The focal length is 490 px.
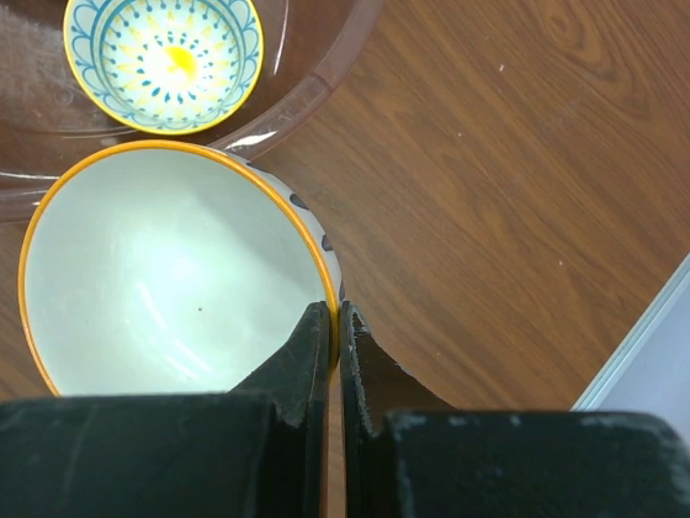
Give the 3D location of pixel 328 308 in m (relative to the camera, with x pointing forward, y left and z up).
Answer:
(0.137, 0.005, -0.014)

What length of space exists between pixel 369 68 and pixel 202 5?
5.35 inches

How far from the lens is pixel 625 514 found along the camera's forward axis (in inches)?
1.16

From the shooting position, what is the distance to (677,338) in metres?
0.484

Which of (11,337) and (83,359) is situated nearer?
(83,359)

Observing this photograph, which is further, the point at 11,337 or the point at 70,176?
the point at 11,337

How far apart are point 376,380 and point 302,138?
0.321 meters

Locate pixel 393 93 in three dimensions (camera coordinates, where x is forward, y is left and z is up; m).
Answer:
(0.402, -0.040, 0.138)

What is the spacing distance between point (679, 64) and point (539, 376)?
33.8 cm

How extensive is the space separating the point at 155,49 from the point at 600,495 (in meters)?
0.385

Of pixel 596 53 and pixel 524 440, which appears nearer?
pixel 524 440

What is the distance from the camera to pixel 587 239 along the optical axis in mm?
449

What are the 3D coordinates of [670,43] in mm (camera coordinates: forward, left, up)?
(473, -321, 212)

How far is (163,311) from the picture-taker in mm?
194

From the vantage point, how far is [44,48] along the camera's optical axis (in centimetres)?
33.6

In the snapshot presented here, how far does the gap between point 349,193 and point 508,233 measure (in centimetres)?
14.8

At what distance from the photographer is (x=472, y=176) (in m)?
0.419

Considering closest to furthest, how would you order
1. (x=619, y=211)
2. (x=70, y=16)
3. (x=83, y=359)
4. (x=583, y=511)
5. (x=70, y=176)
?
1. (x=583, y=511)
2. (x=70, y=176)
3. (x=83, y=359)
4. (x=70, y=16)
5. (x=619, y=211)

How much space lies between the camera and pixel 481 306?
422 mm

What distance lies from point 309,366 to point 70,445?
63 mm

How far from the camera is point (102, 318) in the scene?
0.182 m

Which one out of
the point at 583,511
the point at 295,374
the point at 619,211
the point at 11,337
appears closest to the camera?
the point at 583,511

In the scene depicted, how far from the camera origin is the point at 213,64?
350 mm
